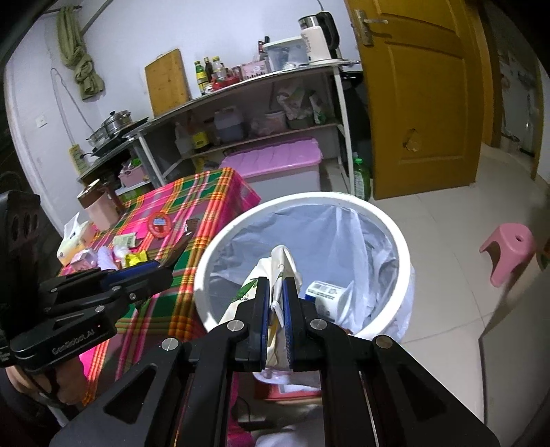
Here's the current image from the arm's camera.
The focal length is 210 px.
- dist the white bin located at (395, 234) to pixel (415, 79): 0.958 m.
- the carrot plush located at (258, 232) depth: Can't see any carrot plush.
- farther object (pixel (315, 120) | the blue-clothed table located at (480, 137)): Not in frame.
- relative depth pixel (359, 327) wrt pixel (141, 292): 0.145 m.
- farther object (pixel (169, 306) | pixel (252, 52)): Pixel (252, 52).
